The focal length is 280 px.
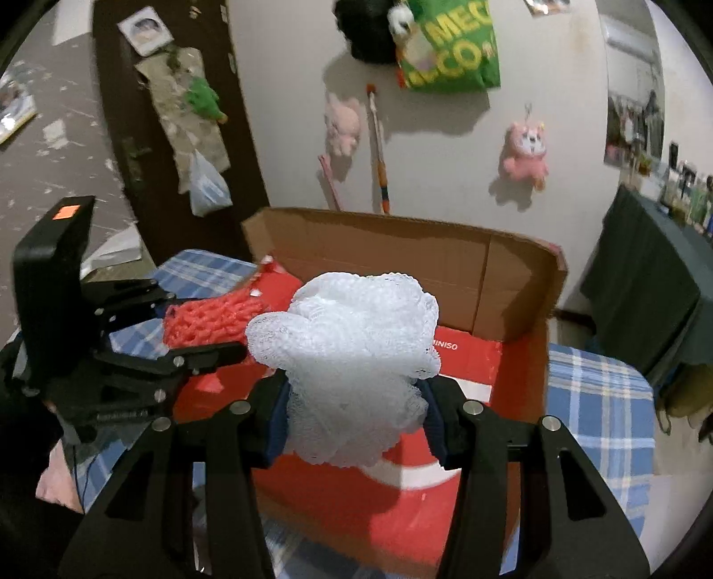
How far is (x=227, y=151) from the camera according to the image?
125.7 centimetres

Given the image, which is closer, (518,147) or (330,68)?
(518,147)

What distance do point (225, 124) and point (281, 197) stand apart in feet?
1.883

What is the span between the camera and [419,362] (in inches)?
3.43

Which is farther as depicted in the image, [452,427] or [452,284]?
[452,284]

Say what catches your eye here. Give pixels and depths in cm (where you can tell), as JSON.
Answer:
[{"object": "open cardboard box", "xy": [512, 275], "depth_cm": 23.5}, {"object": "white mesh puff", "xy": [351, 351]}, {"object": "blue plaid cloth", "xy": [597, 400]}]

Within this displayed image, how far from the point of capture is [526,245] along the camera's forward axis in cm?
21.0

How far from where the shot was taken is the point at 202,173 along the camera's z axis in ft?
3.456

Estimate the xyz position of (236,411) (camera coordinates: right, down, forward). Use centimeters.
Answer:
(-3.6, 3.9, 7.3)

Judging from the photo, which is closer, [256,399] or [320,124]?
[256,399]

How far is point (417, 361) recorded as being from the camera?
8.7 cm

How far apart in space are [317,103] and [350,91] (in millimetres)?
187

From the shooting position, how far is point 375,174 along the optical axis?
1.192m

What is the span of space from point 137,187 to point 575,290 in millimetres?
2062

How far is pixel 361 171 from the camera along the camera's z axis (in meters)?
1.213

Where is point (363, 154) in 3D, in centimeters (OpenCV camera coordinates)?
(4.3, -58.8, 115.0)

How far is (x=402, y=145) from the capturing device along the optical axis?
1.048 meters

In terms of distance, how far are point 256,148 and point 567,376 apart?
1.718 meters
